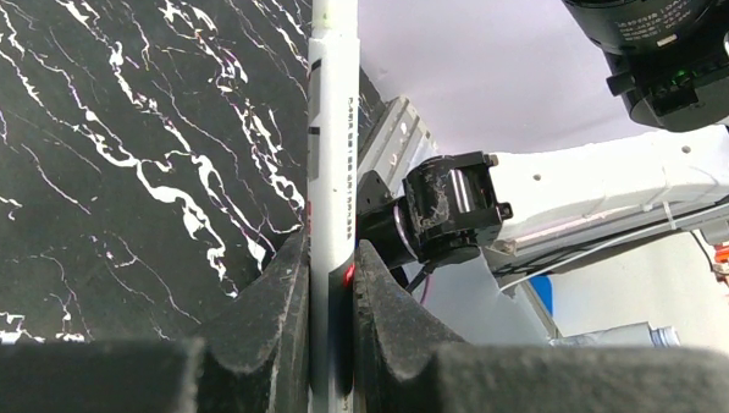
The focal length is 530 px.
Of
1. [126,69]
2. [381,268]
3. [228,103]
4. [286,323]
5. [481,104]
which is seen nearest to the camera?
[286,323]

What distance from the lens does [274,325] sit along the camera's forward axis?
85mm

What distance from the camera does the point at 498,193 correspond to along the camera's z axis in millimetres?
436

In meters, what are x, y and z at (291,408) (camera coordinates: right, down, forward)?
(-0.010, 0.028, 0.074)

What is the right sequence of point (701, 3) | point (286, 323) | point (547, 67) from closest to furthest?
point (286, 323), point (701, 3), point (547, 67)

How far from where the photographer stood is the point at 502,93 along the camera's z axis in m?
0.702

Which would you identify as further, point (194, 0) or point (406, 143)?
point (406, 143)

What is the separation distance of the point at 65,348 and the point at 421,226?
0.418 meters

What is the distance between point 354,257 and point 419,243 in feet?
1.096

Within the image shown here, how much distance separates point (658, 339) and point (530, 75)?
44.7 centimetres

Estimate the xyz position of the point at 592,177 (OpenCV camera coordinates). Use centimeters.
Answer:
(18.5, -2.4, 43.6)

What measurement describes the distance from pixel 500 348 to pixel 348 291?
0.256 feet

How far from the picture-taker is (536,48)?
655mm

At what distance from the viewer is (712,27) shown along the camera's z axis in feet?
0.753

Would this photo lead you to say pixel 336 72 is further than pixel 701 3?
No

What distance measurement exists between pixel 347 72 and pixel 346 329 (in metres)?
0.053

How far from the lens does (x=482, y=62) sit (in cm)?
68.4

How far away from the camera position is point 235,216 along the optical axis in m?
0.406

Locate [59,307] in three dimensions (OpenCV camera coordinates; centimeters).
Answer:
(-16.4, 5.4, 27.7)

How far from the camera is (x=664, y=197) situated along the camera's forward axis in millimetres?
440

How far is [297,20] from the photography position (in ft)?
1.924

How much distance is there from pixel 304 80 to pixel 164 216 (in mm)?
258

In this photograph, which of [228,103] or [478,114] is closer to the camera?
[228,103]
